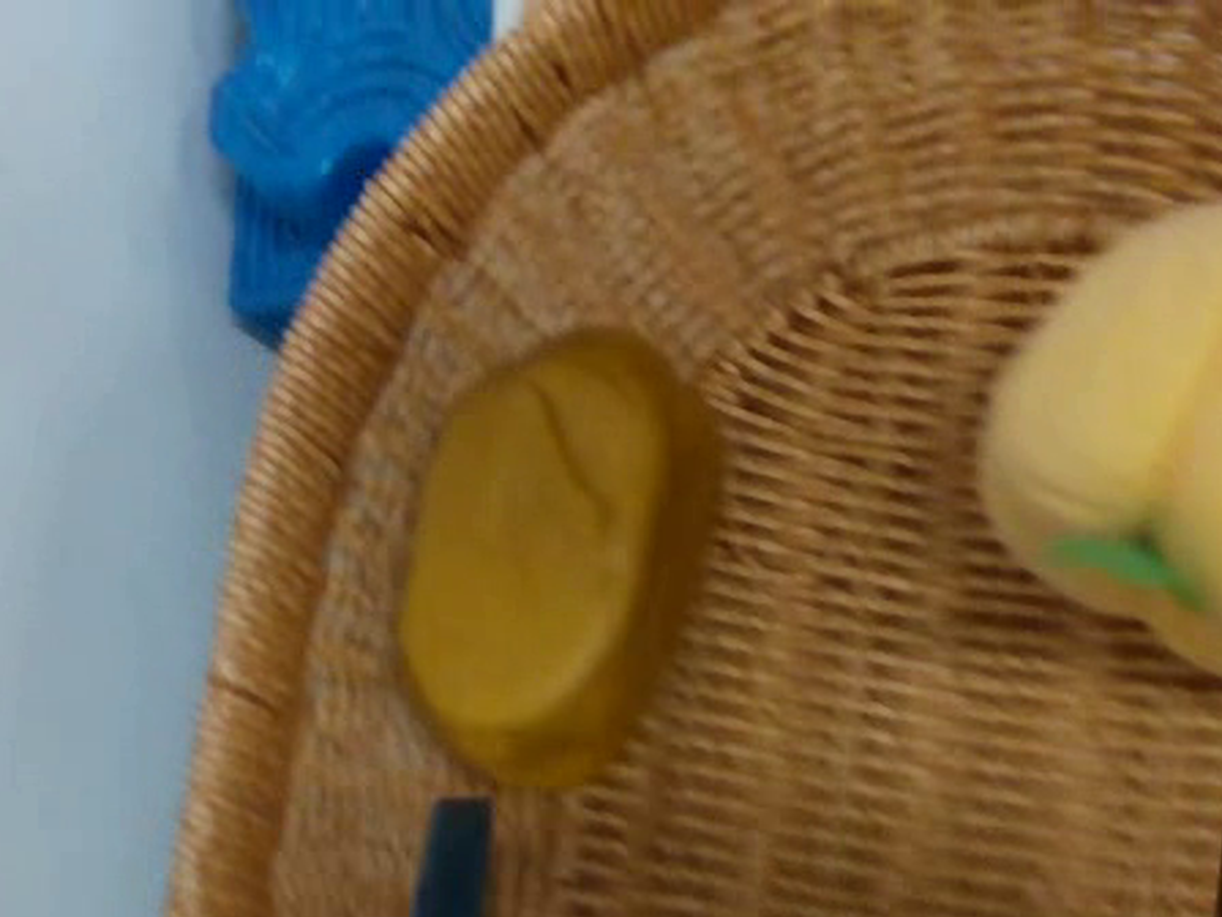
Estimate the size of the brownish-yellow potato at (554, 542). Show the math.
Actual size ~ 9.2 cm
Edges: (479, 768), (624, 333)
Size in the image = sqrt((624 - 479)**2 + (768 - 333)**2) = 459 px
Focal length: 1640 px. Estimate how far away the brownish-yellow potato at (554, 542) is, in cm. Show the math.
Depth = focal length * actual size / size in the image = 1640 * 9.2 / 459 = 32.9 cm
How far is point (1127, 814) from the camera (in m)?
0.31
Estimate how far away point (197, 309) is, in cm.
56.1
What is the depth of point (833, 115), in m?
0.35
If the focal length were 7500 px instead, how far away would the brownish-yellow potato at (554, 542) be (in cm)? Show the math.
Depth = focal length * actual size / size in the image = 7500 * 9.2 / 459 = 150.3 cm
